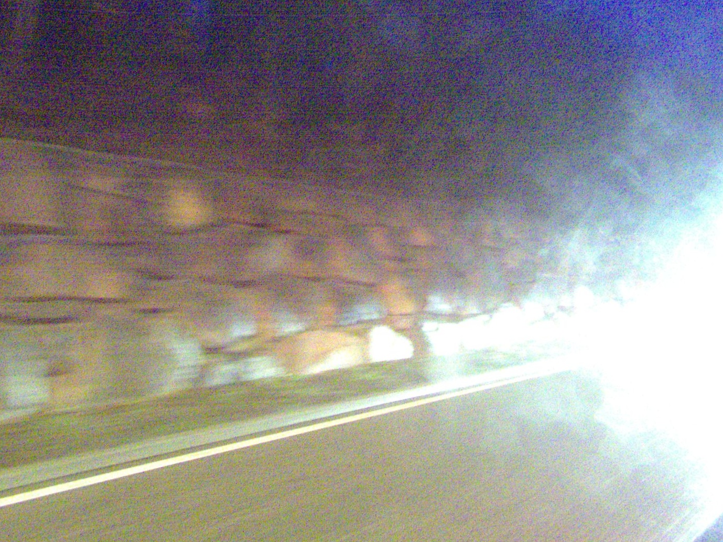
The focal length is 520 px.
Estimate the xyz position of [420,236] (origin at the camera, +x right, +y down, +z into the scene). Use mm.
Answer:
(964, -558, 8850)

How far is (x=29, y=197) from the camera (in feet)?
15.0

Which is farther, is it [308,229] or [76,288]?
[308,229]

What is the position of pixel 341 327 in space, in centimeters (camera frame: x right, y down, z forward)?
(-29, 77, 732)

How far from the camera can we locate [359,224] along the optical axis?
7.77m

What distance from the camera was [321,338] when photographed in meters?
6.91

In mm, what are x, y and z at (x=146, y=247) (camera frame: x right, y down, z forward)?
(-2310, -246, 5367)

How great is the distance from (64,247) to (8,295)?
640mm

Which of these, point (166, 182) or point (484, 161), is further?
point (484, 161)

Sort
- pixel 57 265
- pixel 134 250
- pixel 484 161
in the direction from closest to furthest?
1. pixel 57 265
2. pixel 134 250
3. pixel 484 161

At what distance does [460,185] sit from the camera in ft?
53.6

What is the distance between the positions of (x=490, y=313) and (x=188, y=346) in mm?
6264

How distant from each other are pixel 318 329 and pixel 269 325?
79cm

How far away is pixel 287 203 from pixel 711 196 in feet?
119

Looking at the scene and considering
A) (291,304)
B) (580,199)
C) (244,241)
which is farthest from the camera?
(580,199)

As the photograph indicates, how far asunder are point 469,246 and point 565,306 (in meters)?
3.97

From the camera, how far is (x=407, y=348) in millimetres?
8113

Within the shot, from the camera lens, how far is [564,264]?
12.2 metres

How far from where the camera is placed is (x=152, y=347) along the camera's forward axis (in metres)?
5.17

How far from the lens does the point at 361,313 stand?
24.6 feet

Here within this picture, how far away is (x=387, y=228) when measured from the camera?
8173 mm

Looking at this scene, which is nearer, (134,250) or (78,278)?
(78,278)

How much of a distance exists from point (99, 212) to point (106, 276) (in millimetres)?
636
